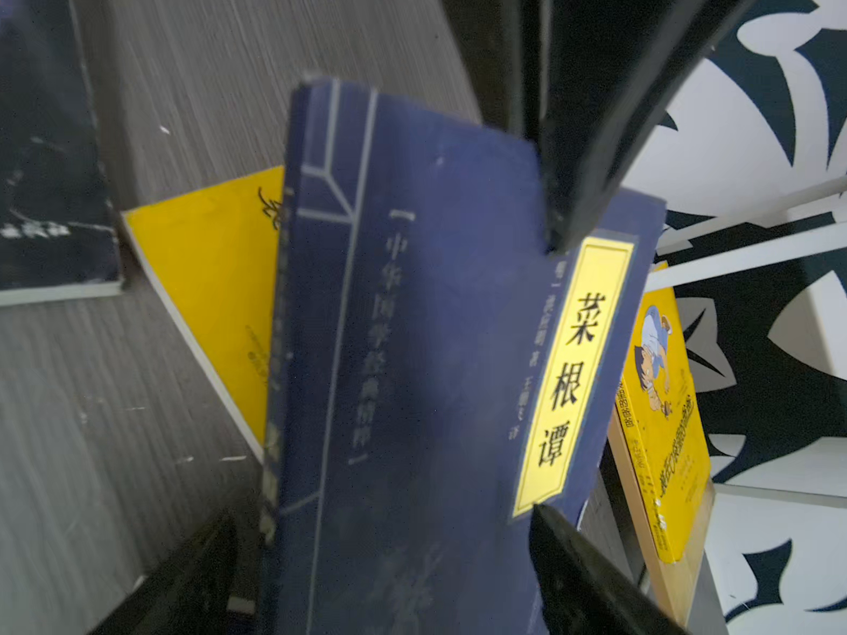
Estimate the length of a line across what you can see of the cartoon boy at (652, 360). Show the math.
Physical size: about 8.7 cm
Endpoints: (652, 408), (654, 305)
Size in pixels = sqrt((654 - 652)^2 + (408 - 305)^2) = 103 px
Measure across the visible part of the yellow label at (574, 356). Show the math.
Physical size: about 8.9 cm
Endpoints: (530, 508), (609, 239)
Size in pixels = sqrt((609 - 530)^2 + (508 - 239)^2) = 280 px
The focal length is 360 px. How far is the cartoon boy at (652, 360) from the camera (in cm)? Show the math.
Depth = focal length * physical size / size in pixels = 360 * 8.7 / 103 = 30.4 cm
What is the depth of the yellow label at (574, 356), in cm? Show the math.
Depth = focal length * physical size / size in pixels = 360 * 8.9 / 280 = 11.4 cm
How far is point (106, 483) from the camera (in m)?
0.12
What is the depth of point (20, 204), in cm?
10.9
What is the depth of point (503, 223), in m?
0.07
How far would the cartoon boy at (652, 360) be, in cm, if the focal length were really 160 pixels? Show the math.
Depth = focal length * physical size / size in pixels = 160 * 8.7 / 103 = 13.5 cm
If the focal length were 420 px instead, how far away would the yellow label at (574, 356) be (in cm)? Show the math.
Depth = focal length * physical size / size in pixels = 420 * 8.9 / 280 = 13.3 cm
